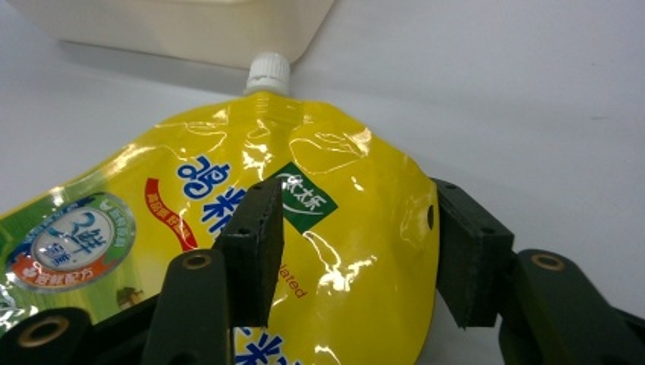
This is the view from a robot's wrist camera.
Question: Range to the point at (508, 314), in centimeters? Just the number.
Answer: 7.0

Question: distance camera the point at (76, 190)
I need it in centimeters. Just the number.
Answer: 14.2

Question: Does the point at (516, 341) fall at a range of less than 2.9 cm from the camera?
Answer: No.

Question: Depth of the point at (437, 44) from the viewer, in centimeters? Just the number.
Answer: 17.7

